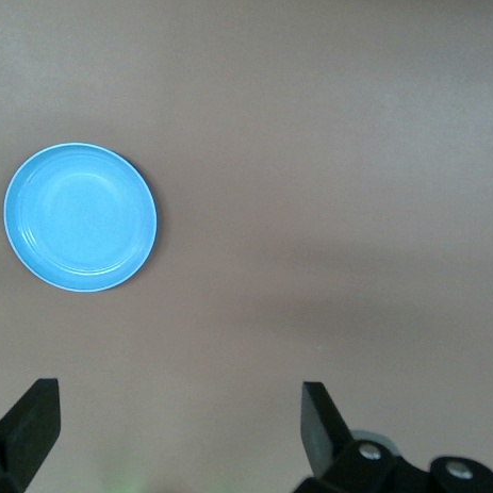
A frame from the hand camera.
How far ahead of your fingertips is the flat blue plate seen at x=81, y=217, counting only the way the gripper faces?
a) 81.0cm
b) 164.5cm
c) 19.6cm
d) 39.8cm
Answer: d)
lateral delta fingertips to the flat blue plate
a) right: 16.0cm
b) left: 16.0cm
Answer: b)
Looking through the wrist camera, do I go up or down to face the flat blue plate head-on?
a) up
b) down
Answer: a)
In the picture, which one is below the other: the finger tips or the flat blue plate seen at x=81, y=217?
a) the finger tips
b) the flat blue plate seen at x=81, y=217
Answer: a)
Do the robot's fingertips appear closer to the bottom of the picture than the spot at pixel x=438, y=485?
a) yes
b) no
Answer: b)
